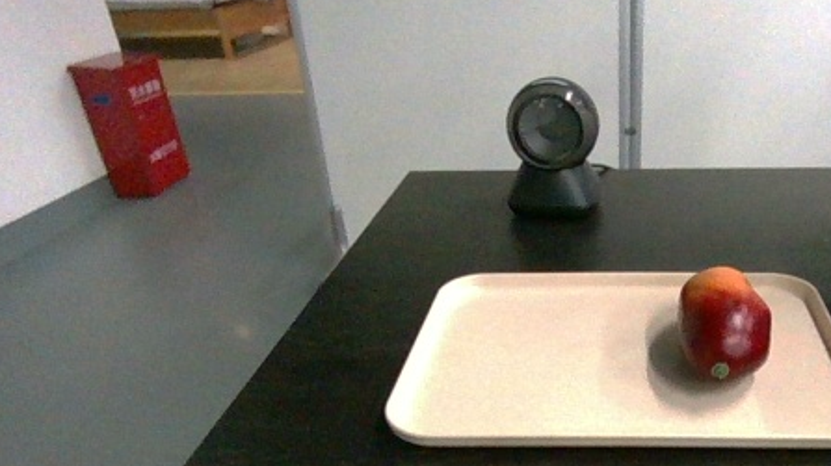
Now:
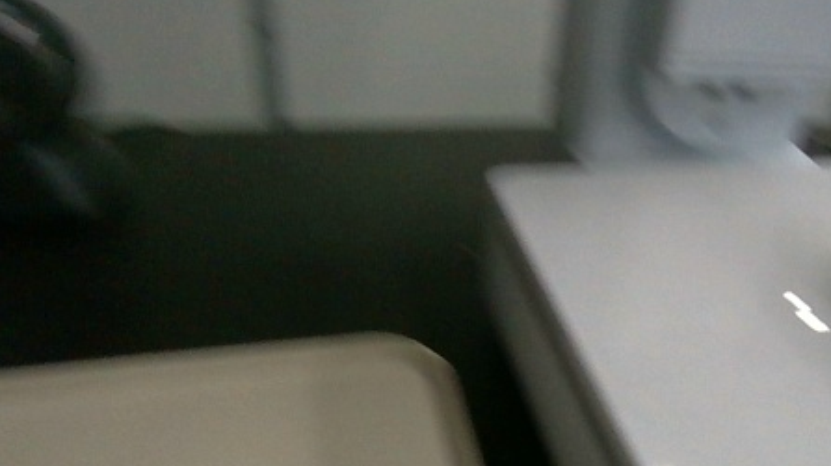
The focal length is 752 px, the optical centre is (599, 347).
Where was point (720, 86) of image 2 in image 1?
out of view
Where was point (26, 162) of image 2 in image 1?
[559, 171]
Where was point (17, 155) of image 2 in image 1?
[555, 166]
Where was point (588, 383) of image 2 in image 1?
out of view
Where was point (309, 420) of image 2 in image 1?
hidden
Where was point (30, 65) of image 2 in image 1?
[576, 113]
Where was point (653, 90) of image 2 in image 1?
out of view
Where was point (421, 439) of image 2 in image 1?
[799, 326]
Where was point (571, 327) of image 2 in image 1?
out of view
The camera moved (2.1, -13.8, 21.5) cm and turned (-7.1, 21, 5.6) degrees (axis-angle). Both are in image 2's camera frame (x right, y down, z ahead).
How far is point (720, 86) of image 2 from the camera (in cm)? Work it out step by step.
Same point in image 1: out of view, so can't triangulate
Depth by eye ≈ 45.7 cm
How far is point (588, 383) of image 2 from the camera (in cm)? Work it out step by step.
Same point in image 1: out of view, so can't triangulate
Depth by eye ≈ 29.3 cm
